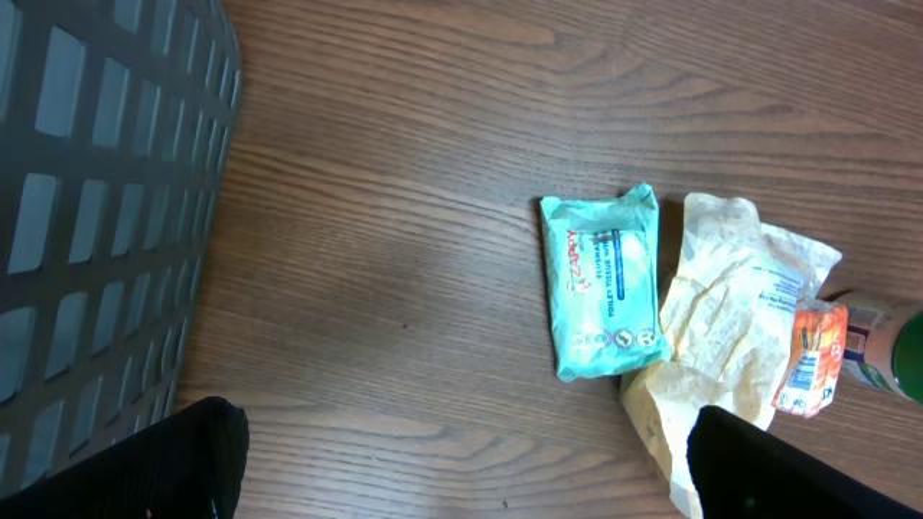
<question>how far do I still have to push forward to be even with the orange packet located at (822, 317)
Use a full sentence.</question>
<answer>Only counting the approach direction, the orange packet located at (822, 317) is forward of the fingertip plane by 0.189 m.</answer>
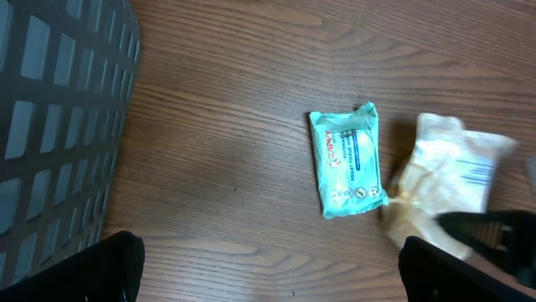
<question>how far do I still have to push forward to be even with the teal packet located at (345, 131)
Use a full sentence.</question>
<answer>Only counting the approach direction, the teal packet located at (345, 131) is forward of the fingertip plane by 0.219 m.</answer>
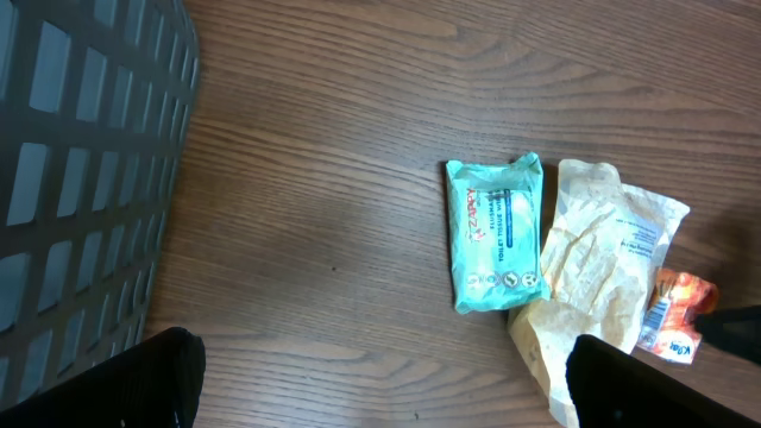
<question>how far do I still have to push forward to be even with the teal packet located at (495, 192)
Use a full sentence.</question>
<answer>Only counting the approach direction, the teal packet located at (495, 192) is forward of the fingertip plane by 0.212 m.</answer>
